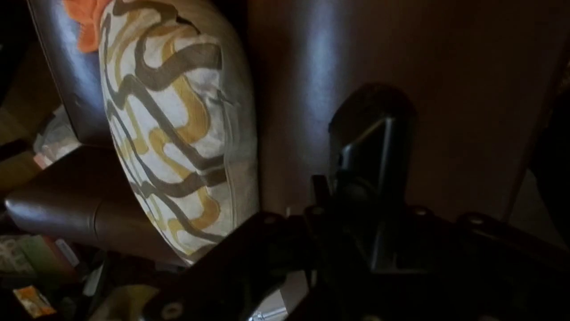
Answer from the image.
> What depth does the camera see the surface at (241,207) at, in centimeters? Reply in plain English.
Around 42.7 centimeters.
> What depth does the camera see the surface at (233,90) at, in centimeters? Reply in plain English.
Around 29.8 centimeters.
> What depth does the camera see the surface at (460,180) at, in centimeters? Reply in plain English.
Around 26.1 centimeters.
